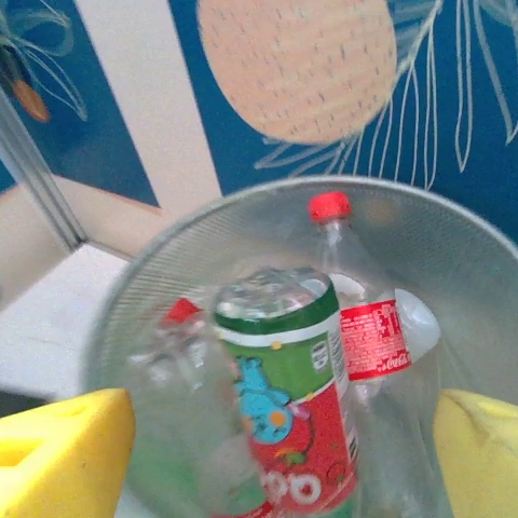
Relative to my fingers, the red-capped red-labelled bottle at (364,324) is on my right.
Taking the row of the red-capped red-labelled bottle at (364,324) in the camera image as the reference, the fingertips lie below it.
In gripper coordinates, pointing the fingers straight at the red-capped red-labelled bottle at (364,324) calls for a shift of 5.0 cm right and 8.1 cm down.
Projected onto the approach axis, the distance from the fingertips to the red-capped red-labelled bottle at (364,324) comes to 14.7 cm.
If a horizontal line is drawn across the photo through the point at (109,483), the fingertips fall above it.
